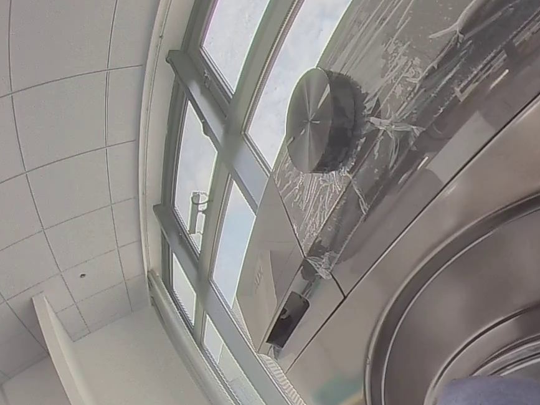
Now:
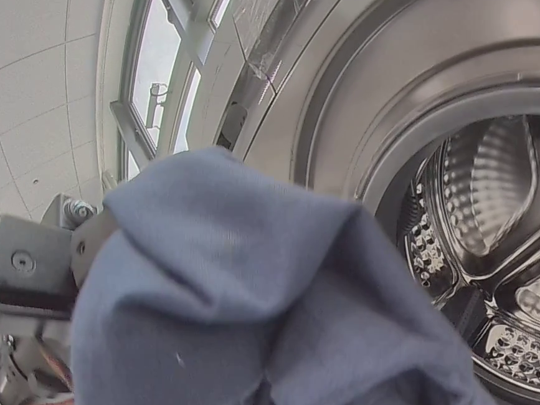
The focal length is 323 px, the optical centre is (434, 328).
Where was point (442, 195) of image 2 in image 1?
hidden
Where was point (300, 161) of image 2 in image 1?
[376, 365]
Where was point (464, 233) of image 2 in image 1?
hidden
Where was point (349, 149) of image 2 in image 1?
[436, 364]
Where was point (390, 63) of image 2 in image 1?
[489, 290]
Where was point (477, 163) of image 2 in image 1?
hidden
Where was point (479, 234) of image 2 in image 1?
out of view
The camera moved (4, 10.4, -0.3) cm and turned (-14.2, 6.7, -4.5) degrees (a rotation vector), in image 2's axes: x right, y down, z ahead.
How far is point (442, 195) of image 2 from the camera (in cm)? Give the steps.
Same point in image 1: hidden, so can't triangulate
Estimated depth ≈ 53.4 cm
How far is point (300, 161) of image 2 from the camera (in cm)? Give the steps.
Same point in image 1: (376, 365)
Lens distortion: too large to triangulate
Estimated depth ≈ 24.3 cm
